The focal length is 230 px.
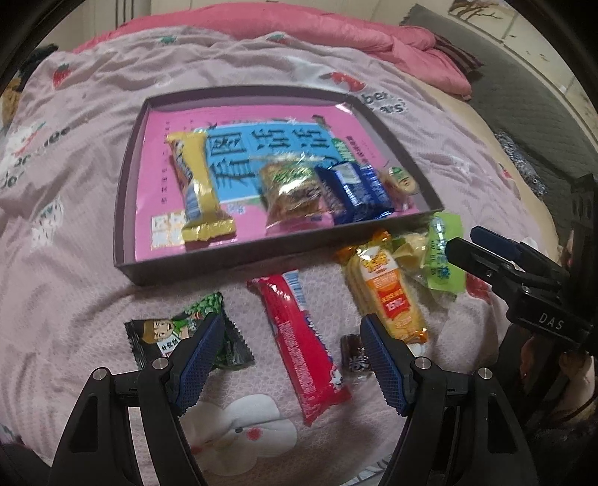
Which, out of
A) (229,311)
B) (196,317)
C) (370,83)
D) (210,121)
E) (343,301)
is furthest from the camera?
(370,83)

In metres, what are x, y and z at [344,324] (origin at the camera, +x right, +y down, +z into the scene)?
(0.038, 0.052, 0.165)

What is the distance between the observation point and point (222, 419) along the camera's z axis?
114mm

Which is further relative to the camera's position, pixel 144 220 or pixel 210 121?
pixel 210 121

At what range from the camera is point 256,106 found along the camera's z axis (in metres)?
0.257

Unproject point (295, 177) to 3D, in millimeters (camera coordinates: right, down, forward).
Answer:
(1, -62, 174)

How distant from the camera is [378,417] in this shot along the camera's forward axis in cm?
13.9

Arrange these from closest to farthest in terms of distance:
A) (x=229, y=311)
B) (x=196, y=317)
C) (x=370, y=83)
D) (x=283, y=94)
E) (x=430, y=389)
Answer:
(x=430, y=389), (x=196, y=317), (x=229, y=311), (x=283, y=94), (x=370, y=83)

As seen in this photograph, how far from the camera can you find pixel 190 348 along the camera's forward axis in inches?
3.18

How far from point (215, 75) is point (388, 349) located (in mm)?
404

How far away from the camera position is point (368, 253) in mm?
172

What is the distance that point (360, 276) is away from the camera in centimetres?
16.6

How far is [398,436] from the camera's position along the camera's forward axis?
0.137 m

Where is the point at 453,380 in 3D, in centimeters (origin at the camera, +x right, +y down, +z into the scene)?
(6.1, 4.7, 6.3)

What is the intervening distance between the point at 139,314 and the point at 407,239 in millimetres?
219

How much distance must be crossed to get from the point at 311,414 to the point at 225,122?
0.295 metres

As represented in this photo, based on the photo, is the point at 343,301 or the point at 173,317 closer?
the point at 173,317

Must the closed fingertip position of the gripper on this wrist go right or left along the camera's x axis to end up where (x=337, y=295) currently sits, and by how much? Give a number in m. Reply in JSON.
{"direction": "right", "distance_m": 0.034}

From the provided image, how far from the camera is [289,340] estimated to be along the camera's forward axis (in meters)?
0.136

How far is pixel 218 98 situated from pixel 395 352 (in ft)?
1.037

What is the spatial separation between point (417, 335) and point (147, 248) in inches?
8.59

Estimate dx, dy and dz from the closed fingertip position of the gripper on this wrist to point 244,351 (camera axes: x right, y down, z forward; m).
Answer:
(-0.031, 0.026, 0.005)

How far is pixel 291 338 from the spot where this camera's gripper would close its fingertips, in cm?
1.7

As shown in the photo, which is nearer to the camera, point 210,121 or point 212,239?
point 212,239

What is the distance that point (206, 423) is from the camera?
11.0cm

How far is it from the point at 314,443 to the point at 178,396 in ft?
0.383

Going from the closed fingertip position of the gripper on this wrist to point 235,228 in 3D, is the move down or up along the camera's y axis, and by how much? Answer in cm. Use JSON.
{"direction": "up", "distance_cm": 5.5}
